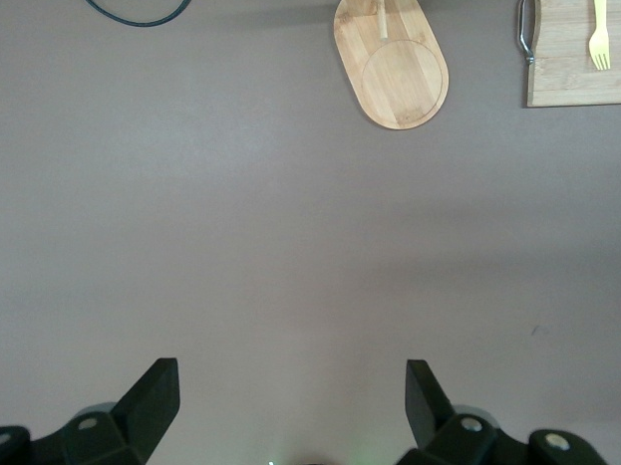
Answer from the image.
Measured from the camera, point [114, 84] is 61 centimeters away.
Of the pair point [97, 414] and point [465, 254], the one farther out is point [465, 254].
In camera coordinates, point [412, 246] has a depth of 62 centimeters.
